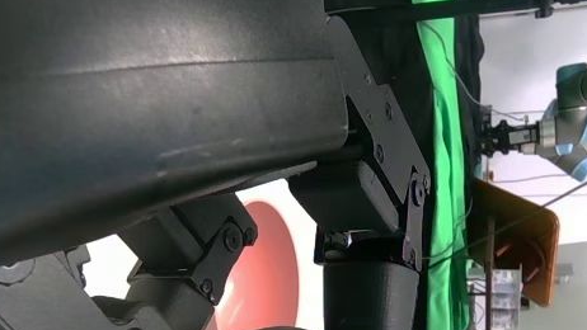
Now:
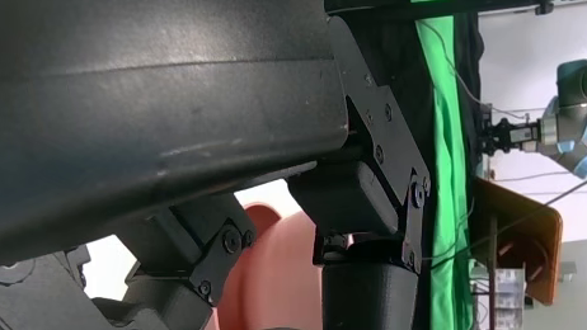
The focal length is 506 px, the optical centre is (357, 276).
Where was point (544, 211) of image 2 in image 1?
[541, 213]
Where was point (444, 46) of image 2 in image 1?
[444, 47]
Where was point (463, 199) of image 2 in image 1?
[461, 200]
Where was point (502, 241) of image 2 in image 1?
[499, 242]
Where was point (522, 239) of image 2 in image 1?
[519, 240]
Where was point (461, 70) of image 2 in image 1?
[461, 71]
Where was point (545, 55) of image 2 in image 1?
[545, 58]
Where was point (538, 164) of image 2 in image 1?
[536, 166]
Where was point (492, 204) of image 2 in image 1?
[490, 205]
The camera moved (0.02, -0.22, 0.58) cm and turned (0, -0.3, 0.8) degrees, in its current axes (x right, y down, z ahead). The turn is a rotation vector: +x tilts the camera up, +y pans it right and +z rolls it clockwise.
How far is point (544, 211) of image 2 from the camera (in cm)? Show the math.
In image 1: (541, 213)
Lens distortion: small
Corrected for the turn = (541, 213) rotated by (0, 0.3, -0.8) degrees = (543, 210)
Shift in x = 543 − 544 = -1 px, too small to triangulate
Depth ≈ 113.1 cm
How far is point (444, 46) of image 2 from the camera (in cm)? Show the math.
In image 1: (444, 47)
Lens distortion: small
Corrected for the turn = (444, 47) rotated by (0, 0.3, -0.8) degrees = (444, 46)
Shift in x = 444 − 444 = 0 px, too small to triangulate
Depth ≈ 94.0 cm
